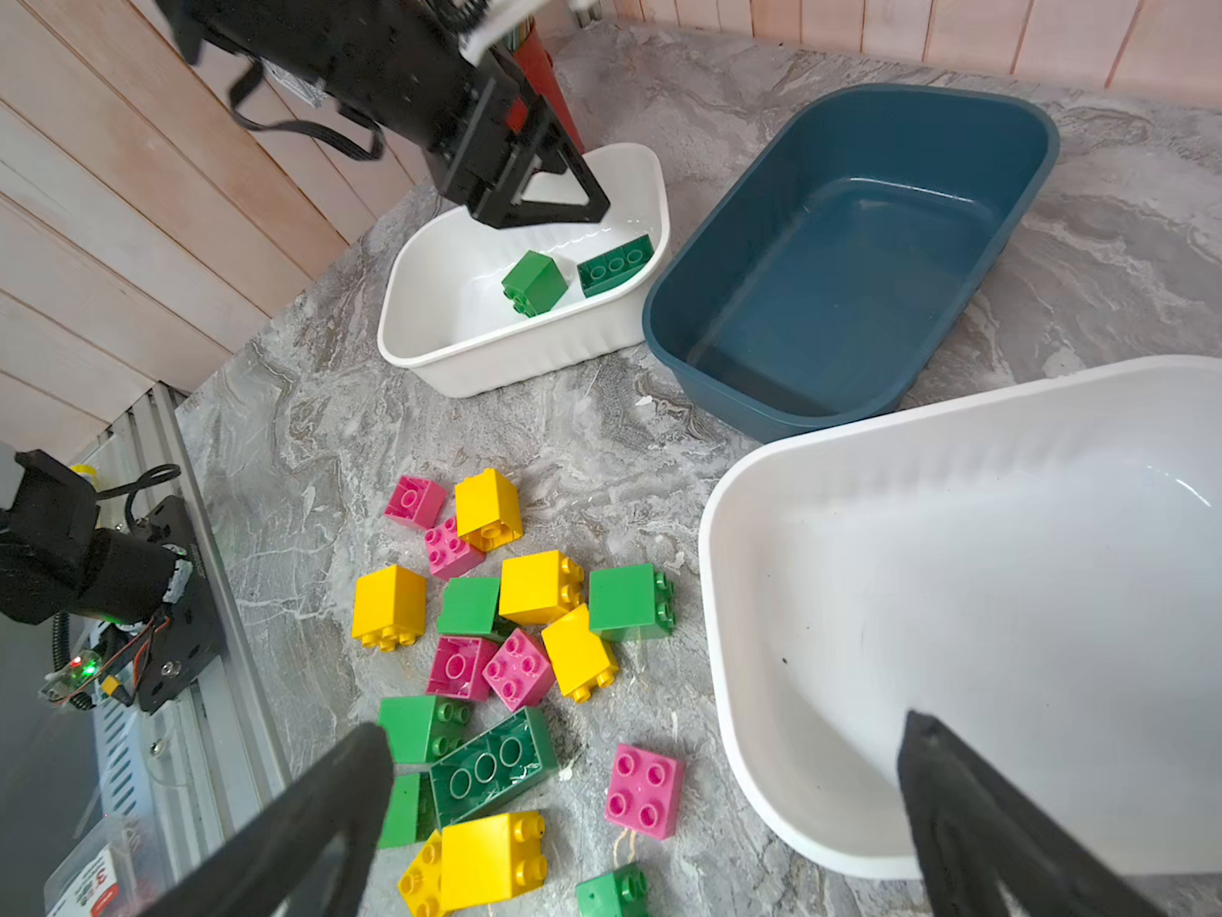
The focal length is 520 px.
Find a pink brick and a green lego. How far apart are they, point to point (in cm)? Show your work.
Pink brick: pixel (644, 796), depth ≈ 24.9 cm
Green lego: pixel (634, 590), depth ≈ 28.4 cm
Offset across the image ≈ 8.5 cm
Depth offset = 28.4 - 24.9 = 3.5 cm
Distance = √(offset across the image² + depth offset²) = √(8.5² + 3.5²) = 9.2 cm
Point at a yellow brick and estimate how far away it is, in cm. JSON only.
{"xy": [392, 590], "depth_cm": 33.9}
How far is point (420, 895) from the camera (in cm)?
27.0
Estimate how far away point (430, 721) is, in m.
0.29
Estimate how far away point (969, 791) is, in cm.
7.6
